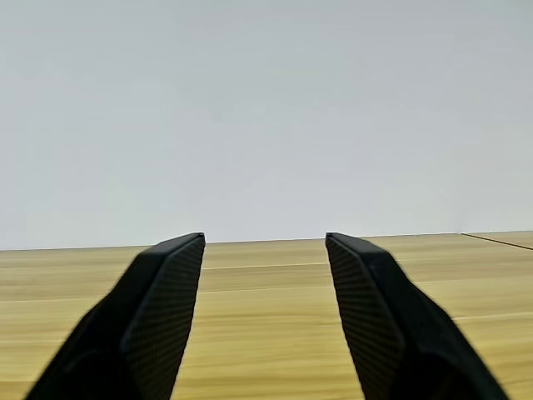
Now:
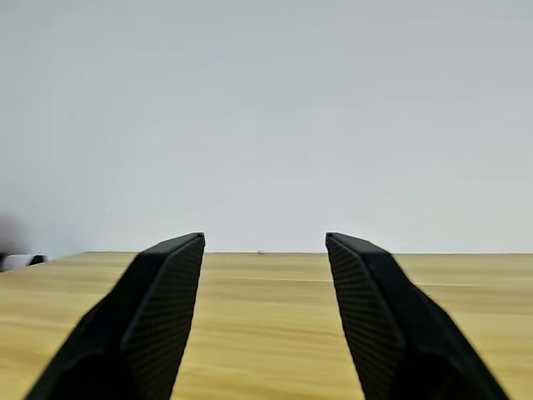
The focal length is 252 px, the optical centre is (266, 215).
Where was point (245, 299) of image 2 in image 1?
hidden
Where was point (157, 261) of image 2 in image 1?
on the gripper
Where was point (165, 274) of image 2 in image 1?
on the gripper
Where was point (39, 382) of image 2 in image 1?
on the gripper
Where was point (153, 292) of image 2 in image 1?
on the gripper
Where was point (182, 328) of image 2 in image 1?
on the gripper
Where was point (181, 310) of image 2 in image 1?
on the gripper
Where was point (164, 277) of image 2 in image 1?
on the gripper
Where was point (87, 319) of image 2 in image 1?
on the gripper
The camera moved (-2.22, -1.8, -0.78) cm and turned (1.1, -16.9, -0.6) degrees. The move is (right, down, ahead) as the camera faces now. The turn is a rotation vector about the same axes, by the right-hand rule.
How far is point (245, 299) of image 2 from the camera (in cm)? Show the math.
Same point in image 1: hidden, so can't triangulate
Depth by eye ≈ 45.0 cm
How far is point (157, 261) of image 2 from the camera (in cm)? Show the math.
Same point in image 1: it moves with the camera, so can't triangulate
Depth by eye ≈ 7.0 cm
